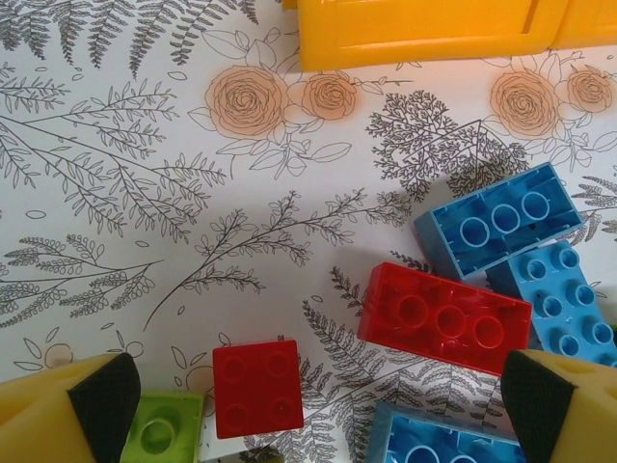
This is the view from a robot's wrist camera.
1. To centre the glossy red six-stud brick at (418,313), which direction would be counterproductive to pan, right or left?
left
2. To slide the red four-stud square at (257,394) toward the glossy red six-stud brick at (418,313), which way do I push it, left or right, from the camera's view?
right
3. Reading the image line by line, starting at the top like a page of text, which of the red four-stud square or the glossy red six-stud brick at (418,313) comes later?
the red four-stud square
